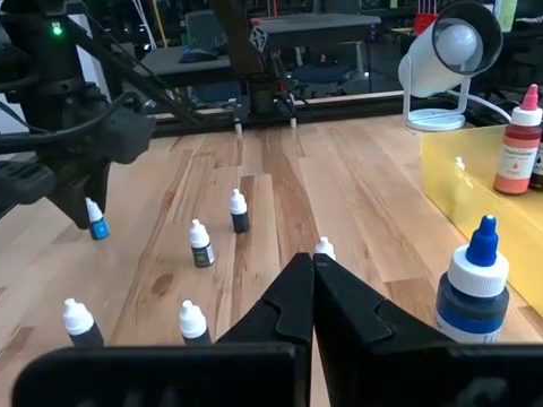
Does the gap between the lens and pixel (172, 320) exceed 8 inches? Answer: Yes
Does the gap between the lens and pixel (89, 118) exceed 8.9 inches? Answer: Yes
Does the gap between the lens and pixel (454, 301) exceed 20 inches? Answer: No
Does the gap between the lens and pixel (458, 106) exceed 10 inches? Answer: Yes
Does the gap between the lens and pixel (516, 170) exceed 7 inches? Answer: Yes
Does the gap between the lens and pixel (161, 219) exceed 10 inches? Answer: Yes
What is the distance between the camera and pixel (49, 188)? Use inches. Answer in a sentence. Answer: It's roughly 12.1 inches from the lens.
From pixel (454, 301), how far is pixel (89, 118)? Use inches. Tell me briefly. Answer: Around 12.5 inches.
